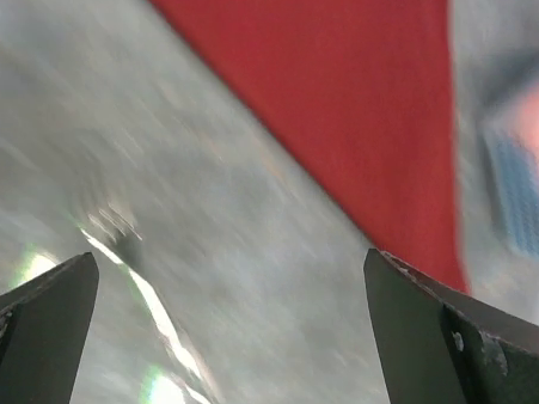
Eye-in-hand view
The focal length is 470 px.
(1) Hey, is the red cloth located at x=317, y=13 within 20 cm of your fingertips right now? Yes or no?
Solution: no
